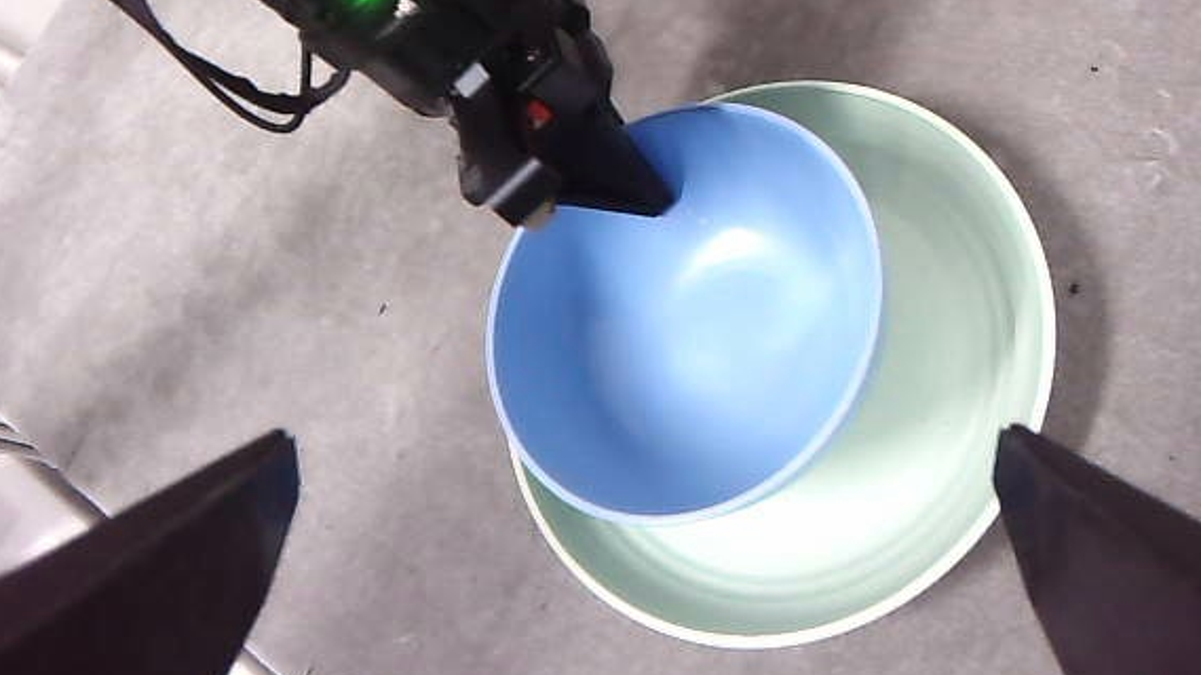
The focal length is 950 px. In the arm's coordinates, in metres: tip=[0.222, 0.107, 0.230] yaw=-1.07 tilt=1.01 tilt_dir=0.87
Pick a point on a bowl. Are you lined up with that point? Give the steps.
Bowl: at (682, 306)
Going straight down, the gripper lands at: (998, 653)
Offset right in the image ≈ -0.089 m
Offset up in the image ≈ 0.123 m
Image right, in the arm's axes = (cos(yaw), sin(yaw)) = (cos(-1.07), sin(-1.07)) = (0.480, -0.877)
Image up, in the arm's axes = (-sin(yaw), cos(yaw)) = (0.877, 0.480)
Move = offset right × image right + offset up × image up = -0.089 × (0.480, -0.877) + 0.123 × (0.877, 0.480) = (0.065, 0.137) m
Goal = tip + move = (0.222, 0.107) + (0.065, 0.137) = (0.287, 0.244) m
Distance to move = √(0.065² + 0.137²) = 0.152 m
Lined up (within 0.02 m)? 0.152 ≥ 0.02, so no
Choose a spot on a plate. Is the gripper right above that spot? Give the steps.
Plate: at (967, 361)
Going straight down, the gripper lands at: (998, 653)
Offset right in the image ≈ 0.007 m (measured parallel to the ground, though from here the point appears left of the landing spot)
Offset up in the image ≈ 0.088 m
Image right, in the arm's axes = (cos(yaw), sin(yaw)) = (cos(-1.07), sin(-1.07)) = (0.480, -0.877)
Image up, in the arm's axes = (-sin(yaw), cos(yaw)) = (0.877, 0.480)
Move = offset right × image right + offset up × image up = 0.007 × (0.480, -0.877) + 0.088 × (0.877, 0.480) = (0.081, 0.036) m
Goal = tip + move = (0.222, 0.107) + (0.081, 0.036) = (0.303, 0.143) m
Distance to move = √(0.081² + 0.036²) = 0.089 m
Lined up (within 0.02 m)? 0.089 ≥ 0.02, so no
